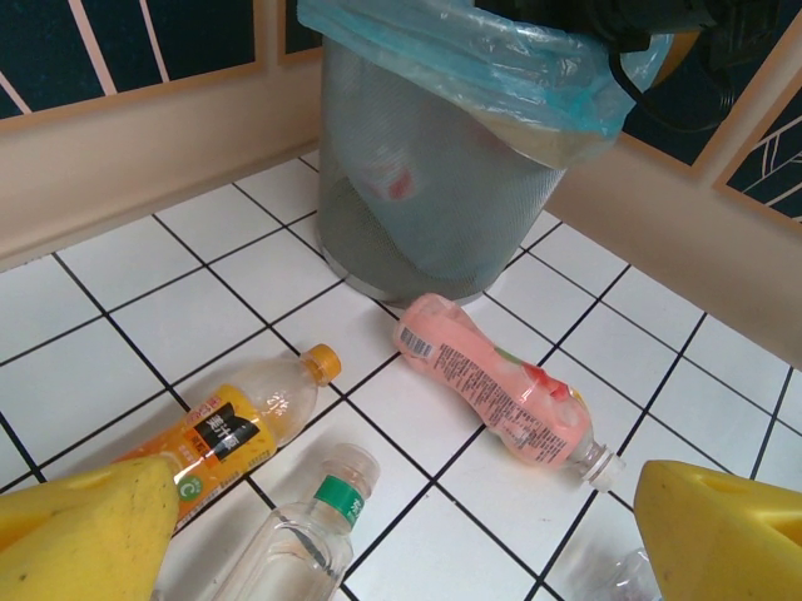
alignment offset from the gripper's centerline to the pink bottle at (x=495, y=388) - 7.2 cm right, then 15.7 cm down
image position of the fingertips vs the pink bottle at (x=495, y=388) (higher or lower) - lower
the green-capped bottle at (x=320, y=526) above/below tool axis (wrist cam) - 21.8 cm down
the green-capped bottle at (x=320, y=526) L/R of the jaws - left
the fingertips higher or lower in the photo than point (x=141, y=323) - lower
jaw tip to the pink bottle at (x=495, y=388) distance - 30.0 cm
